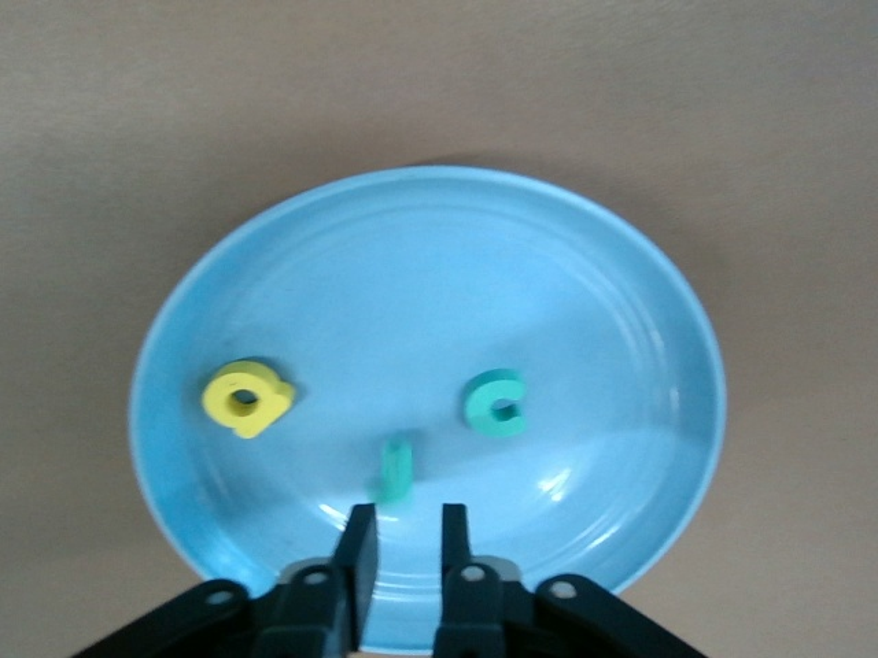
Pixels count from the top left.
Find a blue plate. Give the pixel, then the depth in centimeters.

(412, 247), 16.6 cm

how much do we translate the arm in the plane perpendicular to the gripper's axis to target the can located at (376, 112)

can not found

